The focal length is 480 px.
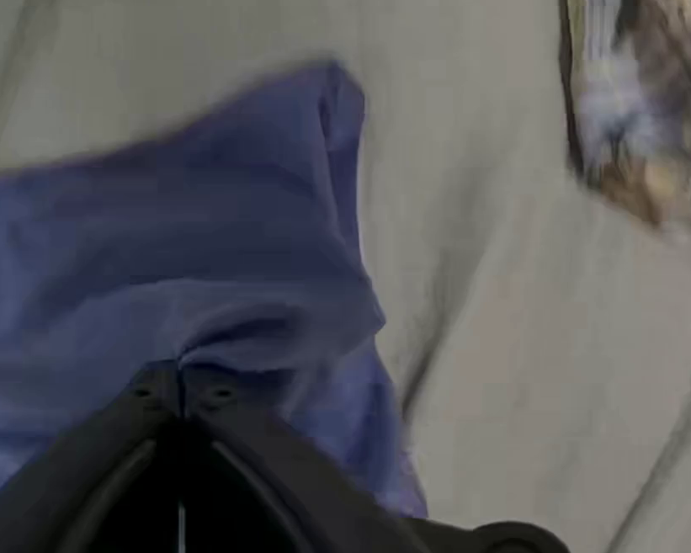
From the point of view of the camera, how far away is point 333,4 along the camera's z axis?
0.763 ft

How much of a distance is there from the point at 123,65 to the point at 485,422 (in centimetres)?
25.3

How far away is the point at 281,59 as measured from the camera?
8.87 inches

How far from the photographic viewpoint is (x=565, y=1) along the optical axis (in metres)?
0.24

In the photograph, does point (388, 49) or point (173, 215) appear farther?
point (388, 49)

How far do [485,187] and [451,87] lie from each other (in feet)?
0.17

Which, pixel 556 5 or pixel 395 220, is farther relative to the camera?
pixel 556 5

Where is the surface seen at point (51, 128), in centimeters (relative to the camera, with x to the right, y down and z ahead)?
(-15.9, -7.8, 21.6)

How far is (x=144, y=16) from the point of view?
0.23 meters

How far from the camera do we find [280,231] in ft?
0.68

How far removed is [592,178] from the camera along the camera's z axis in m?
0.21

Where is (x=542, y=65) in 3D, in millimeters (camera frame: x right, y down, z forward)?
(110, -101, 227)

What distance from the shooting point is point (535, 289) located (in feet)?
0.67

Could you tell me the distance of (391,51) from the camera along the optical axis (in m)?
0.23

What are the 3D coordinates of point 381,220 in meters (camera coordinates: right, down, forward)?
(0.016, -0.024, 0.210)

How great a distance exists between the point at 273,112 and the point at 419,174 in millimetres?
73

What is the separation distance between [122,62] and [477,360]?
235 mm

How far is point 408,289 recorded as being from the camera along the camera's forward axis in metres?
0.20

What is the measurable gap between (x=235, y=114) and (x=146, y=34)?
8.4 cm

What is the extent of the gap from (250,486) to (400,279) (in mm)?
140
